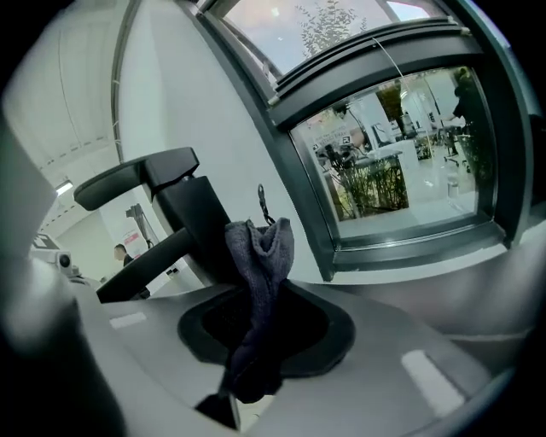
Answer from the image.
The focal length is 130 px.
What distance is there between the dark grey cloth @ (260,260) and the black faucet @ (175,226) in cm? A rough figure will do. Digits only.

6

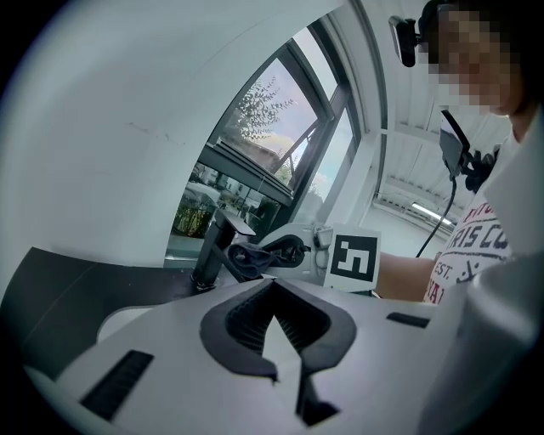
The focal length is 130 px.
What distance is there between the cloth @ (247,260) and the upright faucet @ (212,247) in cm? A rough figure will do. Digits only.

9

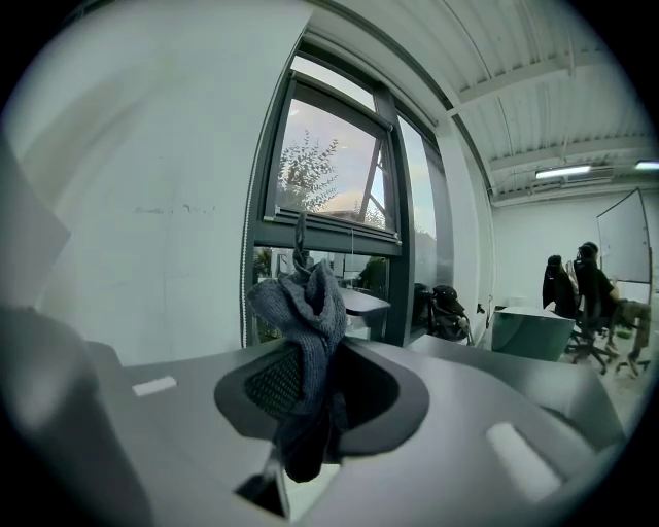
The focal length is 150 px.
What distance is there between the spot at pixel (368,170) and the spot at pixel (307,288) in cm? A rough figure will do. Digits only.

88

